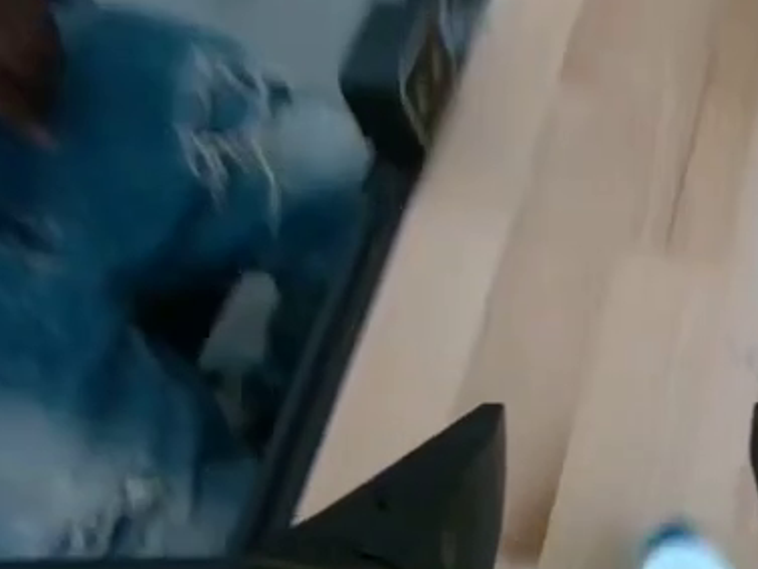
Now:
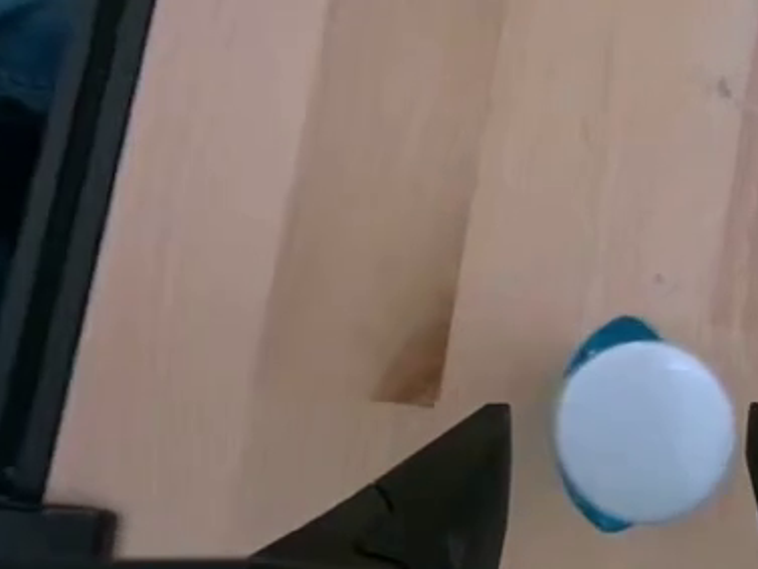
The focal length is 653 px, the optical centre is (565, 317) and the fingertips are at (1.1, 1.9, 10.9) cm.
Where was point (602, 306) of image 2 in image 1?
[660, 507]
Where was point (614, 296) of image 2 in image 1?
[668, 501]
